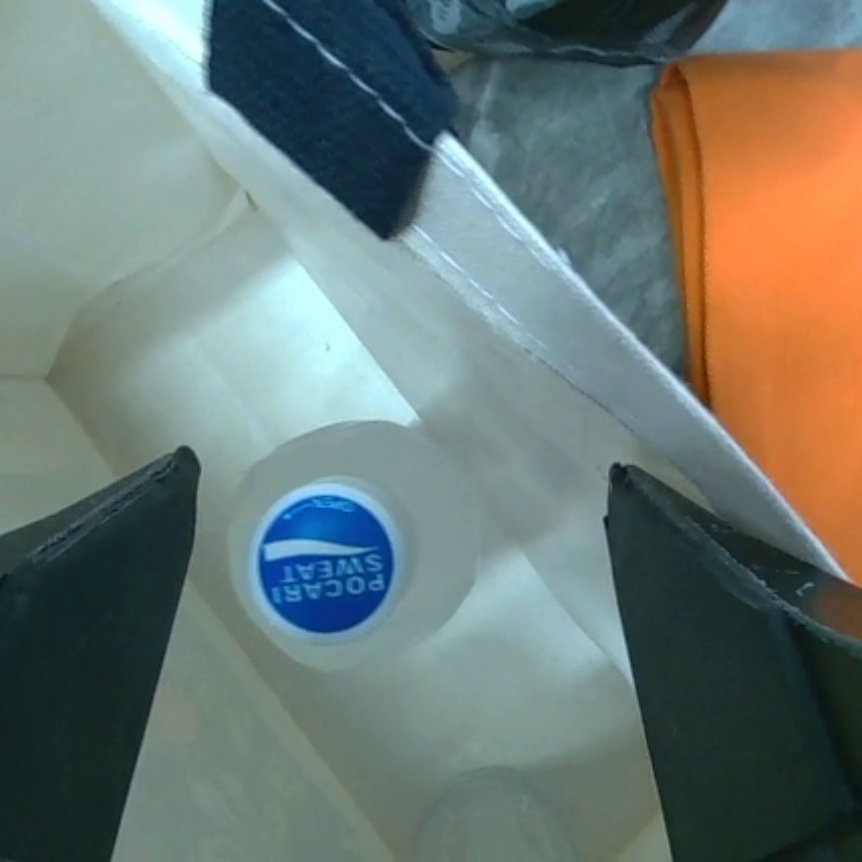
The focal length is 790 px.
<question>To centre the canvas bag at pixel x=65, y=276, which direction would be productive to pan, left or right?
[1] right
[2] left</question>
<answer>2</answer>
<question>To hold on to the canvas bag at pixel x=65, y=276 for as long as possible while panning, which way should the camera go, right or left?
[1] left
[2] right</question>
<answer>1</answer>
